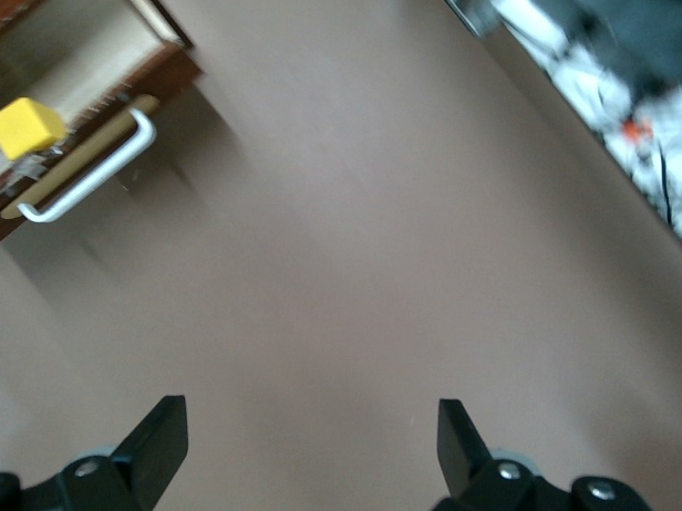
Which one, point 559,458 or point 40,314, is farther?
point 40,314

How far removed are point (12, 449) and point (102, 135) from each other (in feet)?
1.622

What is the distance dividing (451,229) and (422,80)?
21.1 centimetres

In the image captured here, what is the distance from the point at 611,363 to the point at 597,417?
0.077 m

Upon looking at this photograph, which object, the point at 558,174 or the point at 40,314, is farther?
the point at 40,314

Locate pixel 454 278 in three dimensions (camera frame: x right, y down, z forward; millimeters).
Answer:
(156, 31, 587)

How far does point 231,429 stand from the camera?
0.605m

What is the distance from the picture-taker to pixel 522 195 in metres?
0.582

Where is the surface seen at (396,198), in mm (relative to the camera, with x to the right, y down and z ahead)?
(77, -79, 591)

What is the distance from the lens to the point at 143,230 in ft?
2.002

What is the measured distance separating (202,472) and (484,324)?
0.449m

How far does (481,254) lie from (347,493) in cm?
38.1

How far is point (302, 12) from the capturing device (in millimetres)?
597

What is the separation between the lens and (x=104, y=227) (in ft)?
2.011

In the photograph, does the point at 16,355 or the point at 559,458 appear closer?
the point at 559,458

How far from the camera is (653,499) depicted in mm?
573

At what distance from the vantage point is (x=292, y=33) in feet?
1.961

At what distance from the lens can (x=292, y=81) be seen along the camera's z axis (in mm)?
598

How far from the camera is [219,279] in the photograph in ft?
1.985

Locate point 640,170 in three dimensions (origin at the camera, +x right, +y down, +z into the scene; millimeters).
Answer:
(332, -94, 468)

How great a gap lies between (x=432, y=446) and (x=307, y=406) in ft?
0.595
